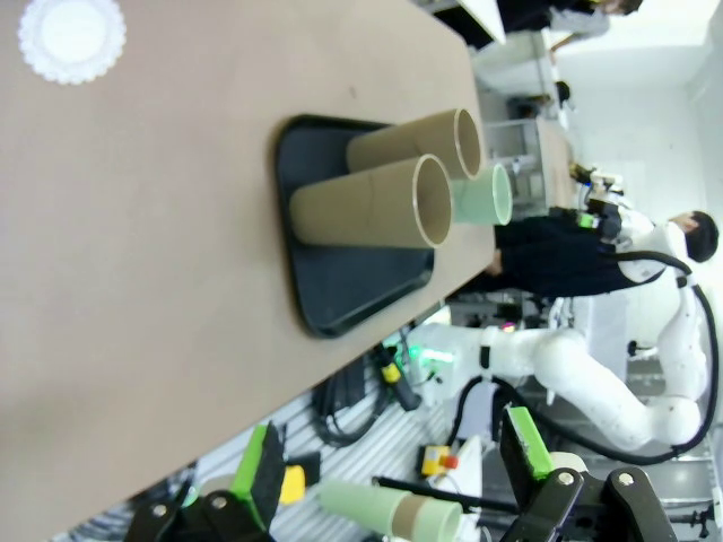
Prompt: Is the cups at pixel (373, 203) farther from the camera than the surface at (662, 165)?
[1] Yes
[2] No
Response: [2]

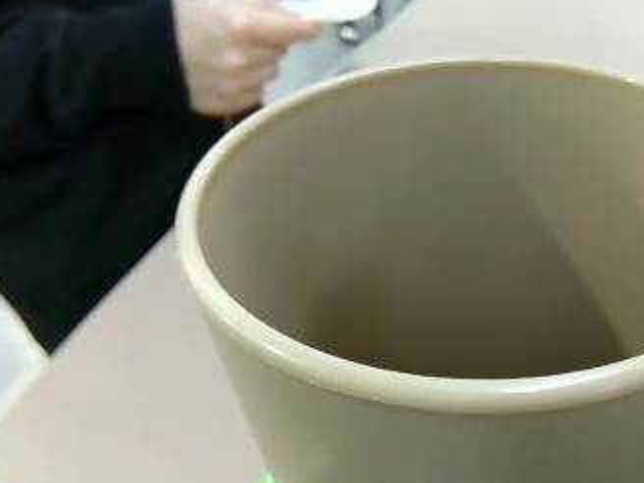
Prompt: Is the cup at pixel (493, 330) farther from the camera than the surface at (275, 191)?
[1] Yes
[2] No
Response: [1]

